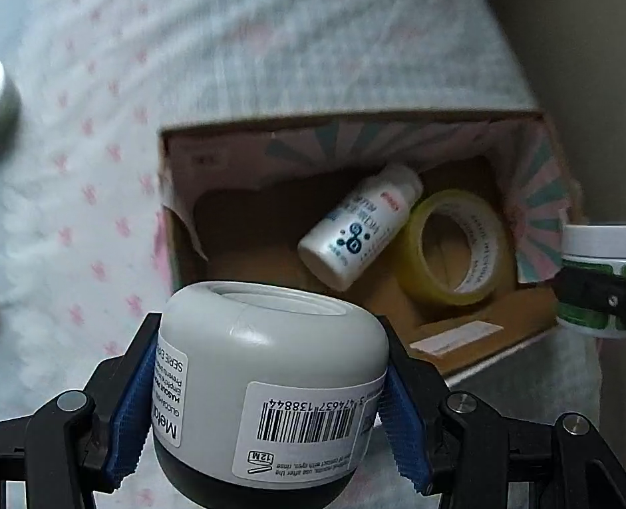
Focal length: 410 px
Range to the point at [169, 413]? Roughly is fine. Reply in plain English.
Answer: The depth of the point at [169, 413] is 8 cm.
If you measured straight from the point at [390, 391] to the point at [194, 73] with a ruler, what would you get? Roughly is fine. Reply in plain English.
Answer: The real-world distance between the point at [390, 391] and the point at [194, 73] is approximately 32 cm.
Can you measure the point at [599, 135] to the point at [337, 13]? Roughly is fine. Reply in plain English.
Answer: In the real scene, the point at [599, 135] and the point at [337, 13] are separated by 46 cm, point to point.
